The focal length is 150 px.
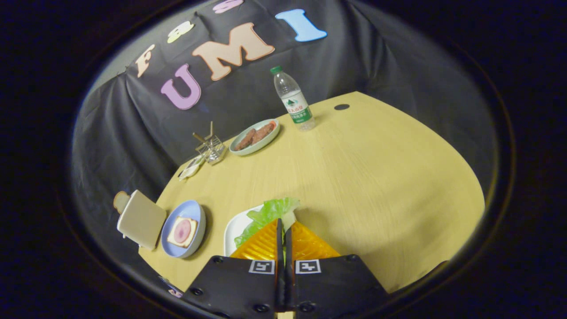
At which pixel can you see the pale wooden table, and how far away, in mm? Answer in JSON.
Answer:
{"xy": [353, 177], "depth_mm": 241}

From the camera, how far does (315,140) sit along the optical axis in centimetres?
38.9

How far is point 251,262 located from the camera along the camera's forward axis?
64mm

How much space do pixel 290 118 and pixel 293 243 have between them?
0.57 meters

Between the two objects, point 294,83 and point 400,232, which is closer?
point 400,232

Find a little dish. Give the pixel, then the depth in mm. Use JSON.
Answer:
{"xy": [192, 169], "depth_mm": 598}

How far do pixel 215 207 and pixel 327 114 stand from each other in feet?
1.67

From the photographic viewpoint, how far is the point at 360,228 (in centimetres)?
16.6

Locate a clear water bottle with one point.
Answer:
(293, 99)

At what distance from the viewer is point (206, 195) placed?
1.303ft

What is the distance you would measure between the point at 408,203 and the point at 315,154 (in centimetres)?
24.2

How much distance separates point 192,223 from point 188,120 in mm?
805

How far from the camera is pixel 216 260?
0.203ft

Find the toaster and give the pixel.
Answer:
(140, 219)

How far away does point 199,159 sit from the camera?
2.189ft

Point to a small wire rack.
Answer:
(211, 148)

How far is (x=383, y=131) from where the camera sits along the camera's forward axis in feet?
0.96

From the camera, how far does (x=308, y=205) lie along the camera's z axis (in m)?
0.24

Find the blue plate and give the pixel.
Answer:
(197, 211)

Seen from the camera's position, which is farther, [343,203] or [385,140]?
[385,140]

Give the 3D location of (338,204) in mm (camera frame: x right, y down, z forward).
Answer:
(82, 71, 215)

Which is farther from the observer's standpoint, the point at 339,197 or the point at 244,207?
the point at 244,207

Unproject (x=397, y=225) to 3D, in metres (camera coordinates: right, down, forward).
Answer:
(0.150, 0.094, 0.138)
